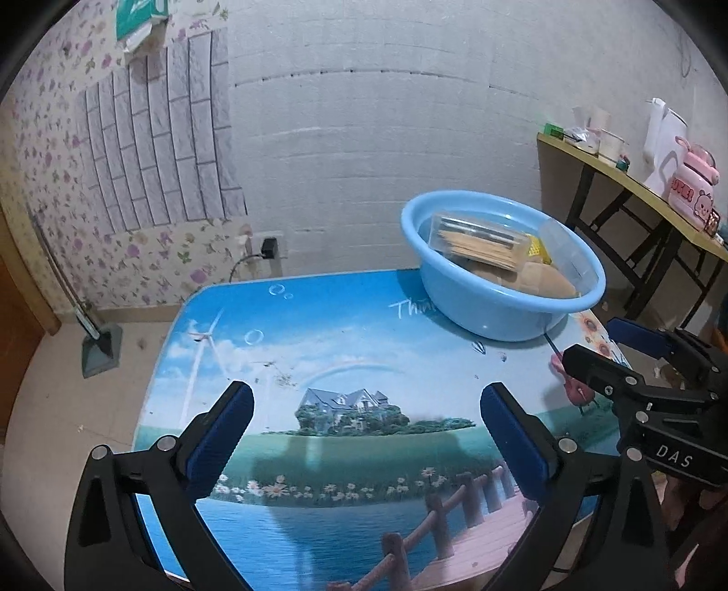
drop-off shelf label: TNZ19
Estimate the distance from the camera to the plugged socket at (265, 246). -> The plugged socket at (265, 246) appears at a camera distance of 782 mm.
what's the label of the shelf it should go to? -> TNZ19
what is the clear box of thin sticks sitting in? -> the light blue basin
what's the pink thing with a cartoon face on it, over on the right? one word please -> bottle
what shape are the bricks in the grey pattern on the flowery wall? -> the bricks are rectangular.
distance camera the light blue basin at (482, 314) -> The image puts the light blue basin at (482, 314) at a depth of 240 mm.
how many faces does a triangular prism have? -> five faces
